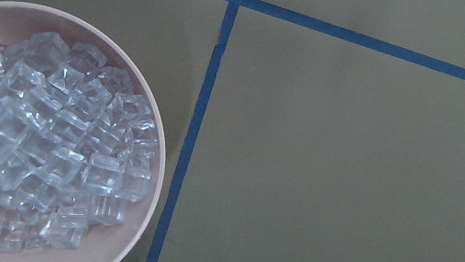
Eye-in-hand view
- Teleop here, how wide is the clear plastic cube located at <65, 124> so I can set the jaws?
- roughly 0.025 m
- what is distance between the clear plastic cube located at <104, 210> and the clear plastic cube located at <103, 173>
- roughly 0.030 m
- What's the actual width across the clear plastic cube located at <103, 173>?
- roughly 0.026 m
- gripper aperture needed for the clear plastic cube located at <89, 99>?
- roughly 0.029 m
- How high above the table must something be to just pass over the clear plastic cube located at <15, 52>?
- roughly 0.047 m
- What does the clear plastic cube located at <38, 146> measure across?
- roughly 0.023 m
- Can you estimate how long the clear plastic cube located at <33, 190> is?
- roughly 0.030 m
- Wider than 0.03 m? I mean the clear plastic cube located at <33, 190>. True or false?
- false
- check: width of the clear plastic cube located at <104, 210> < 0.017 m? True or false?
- false
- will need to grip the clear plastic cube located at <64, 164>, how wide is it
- roughly 0.024 m
